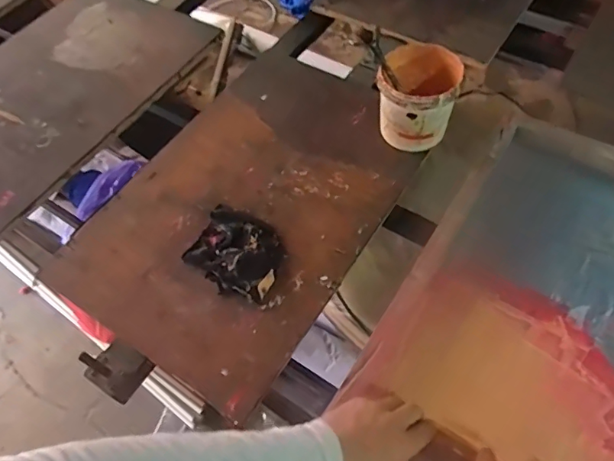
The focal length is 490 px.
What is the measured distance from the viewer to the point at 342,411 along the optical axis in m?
0.50

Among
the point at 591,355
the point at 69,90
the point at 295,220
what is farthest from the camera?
the point at 69,90

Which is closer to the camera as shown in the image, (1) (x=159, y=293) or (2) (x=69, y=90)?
(1) (x=159, y=293)

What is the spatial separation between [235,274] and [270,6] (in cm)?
241.1

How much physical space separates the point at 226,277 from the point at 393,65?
0.44m

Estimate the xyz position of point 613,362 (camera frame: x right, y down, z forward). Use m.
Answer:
(0.386, 0.166, 0.614)

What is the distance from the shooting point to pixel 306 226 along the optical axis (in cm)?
76.3

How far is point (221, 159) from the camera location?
0.83m

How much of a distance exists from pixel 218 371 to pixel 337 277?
0.21 m

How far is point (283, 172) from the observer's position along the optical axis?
2.688 ft

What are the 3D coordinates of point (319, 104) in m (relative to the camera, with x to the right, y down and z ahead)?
(0.024, -0.239, 0.928)

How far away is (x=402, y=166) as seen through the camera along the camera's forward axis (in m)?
0.80

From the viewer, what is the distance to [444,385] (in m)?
0.62

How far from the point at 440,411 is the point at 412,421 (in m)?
0.12

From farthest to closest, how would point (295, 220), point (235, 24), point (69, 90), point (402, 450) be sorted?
point (235, 24), point (69, 90), point (295, 220), point (402, 450)

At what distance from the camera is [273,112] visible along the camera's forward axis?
0.91 m

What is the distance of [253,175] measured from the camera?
824 millimetres

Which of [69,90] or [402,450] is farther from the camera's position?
[69,90]

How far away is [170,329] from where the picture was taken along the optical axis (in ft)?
2.22

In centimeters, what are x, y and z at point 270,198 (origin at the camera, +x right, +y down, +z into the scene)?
(-5.9, -5.1, 79.0)

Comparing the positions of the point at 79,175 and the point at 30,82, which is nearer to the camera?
the point at 30,82

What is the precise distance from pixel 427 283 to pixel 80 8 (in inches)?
40.82

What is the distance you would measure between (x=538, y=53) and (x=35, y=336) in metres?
1.69
